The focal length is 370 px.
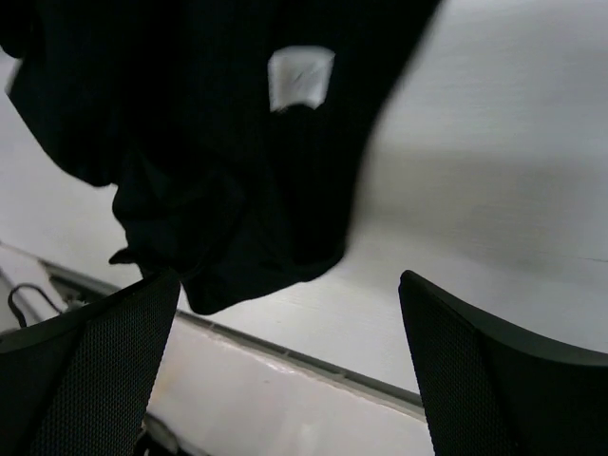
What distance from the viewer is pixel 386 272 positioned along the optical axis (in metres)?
0.223

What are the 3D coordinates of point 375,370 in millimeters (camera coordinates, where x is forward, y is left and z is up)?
(295, -57, -109)

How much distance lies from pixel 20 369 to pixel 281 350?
303 millimetres

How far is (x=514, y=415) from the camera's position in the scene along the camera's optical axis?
6.9 cm

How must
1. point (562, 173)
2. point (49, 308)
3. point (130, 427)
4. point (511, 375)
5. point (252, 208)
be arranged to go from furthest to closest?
point (49, 308), point (252, 208), point (562, 173), point (130, 427), point (511, 375)

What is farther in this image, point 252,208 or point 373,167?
point 252,208

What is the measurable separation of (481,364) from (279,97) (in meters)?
0.145

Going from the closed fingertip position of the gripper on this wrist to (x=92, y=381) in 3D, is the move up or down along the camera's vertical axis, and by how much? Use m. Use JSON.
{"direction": "down", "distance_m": 0.019}

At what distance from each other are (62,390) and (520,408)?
0.299 ft

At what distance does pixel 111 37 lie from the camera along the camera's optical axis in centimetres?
18.4

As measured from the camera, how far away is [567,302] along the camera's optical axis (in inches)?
6.99

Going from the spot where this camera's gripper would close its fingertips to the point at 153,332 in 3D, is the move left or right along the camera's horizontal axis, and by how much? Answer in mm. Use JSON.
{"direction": "left", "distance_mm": 44}

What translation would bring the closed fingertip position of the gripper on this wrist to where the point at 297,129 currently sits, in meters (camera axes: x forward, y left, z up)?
(0.035, -0.003, 0.068)

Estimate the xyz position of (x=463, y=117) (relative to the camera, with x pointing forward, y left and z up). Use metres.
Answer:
(0.150, -0.065, 0.047)

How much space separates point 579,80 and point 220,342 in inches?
14.53

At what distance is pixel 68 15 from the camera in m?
0.178

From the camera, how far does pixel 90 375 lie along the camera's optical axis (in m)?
0.088

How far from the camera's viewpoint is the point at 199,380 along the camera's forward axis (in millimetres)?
512

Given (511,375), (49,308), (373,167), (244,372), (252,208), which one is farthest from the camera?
(49,308)

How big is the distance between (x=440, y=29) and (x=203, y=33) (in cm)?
11.0

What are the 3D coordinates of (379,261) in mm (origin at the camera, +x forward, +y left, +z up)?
(221, -45, -17)

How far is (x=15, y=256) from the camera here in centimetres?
59.4

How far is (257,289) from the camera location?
0.295 m

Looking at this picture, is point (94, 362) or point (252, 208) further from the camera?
point (252, 208)

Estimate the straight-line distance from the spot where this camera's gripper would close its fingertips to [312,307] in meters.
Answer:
0.139

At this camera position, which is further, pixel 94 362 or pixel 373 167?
pixel 373 167

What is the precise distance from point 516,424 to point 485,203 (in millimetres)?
118
